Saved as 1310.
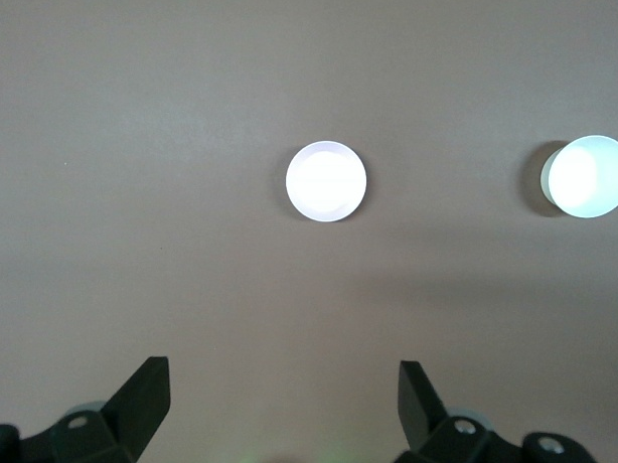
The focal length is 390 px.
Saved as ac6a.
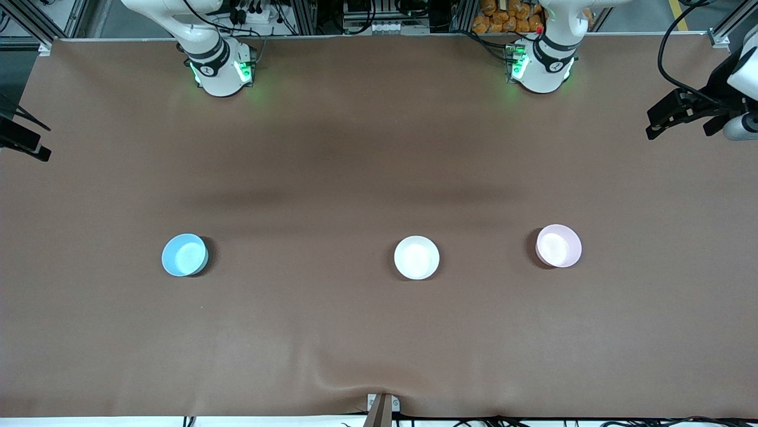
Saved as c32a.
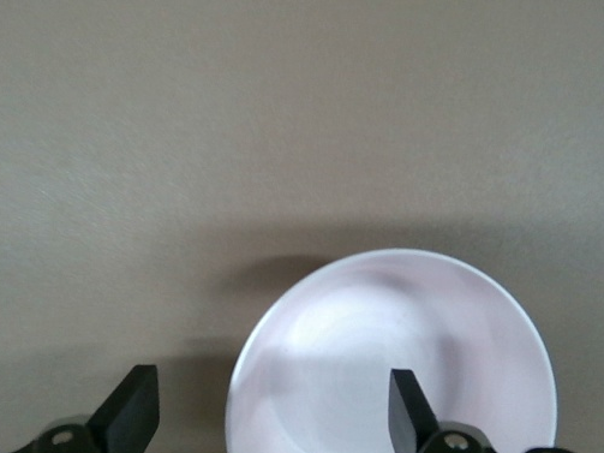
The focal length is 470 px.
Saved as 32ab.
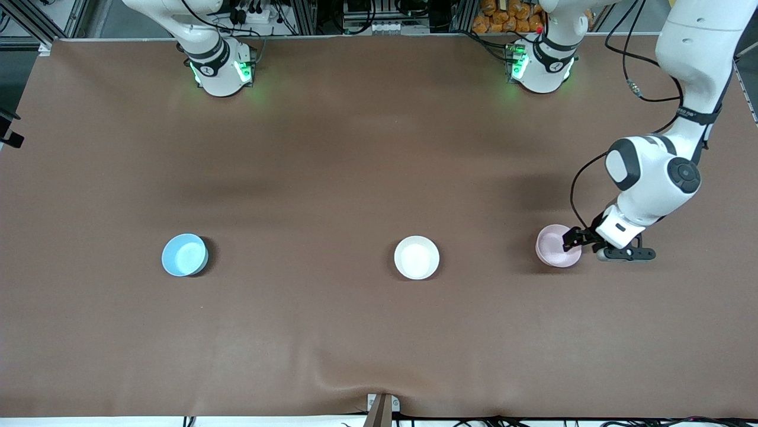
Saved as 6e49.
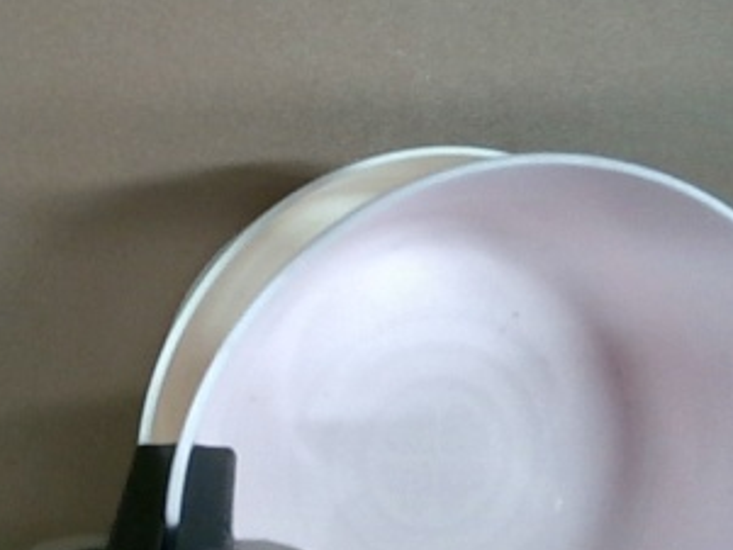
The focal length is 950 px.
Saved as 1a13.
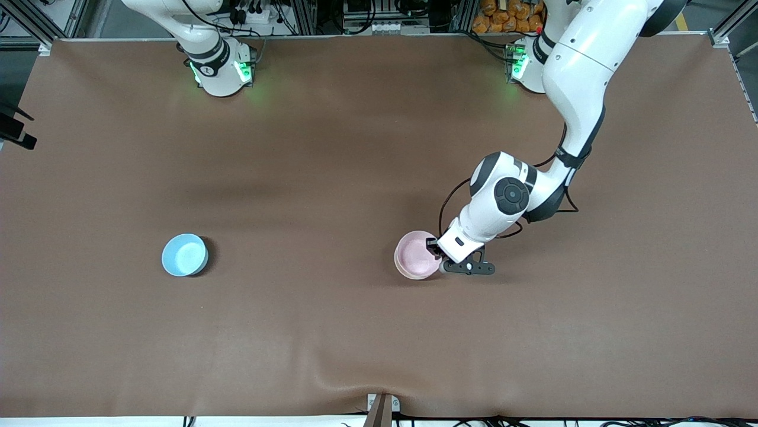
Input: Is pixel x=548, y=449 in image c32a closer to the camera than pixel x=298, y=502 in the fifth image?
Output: Yep.
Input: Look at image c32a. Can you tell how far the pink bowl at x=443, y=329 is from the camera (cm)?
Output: 20.5
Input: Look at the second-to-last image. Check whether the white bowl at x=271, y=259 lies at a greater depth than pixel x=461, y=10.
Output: Nope.
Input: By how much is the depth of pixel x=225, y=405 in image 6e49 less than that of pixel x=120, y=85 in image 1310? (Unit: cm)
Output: 43.0
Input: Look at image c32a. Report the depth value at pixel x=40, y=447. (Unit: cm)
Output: 10.8
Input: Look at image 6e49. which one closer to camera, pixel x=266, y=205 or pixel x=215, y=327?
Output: pixel x=215, y=327
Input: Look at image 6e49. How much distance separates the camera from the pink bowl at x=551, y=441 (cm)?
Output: 21.4
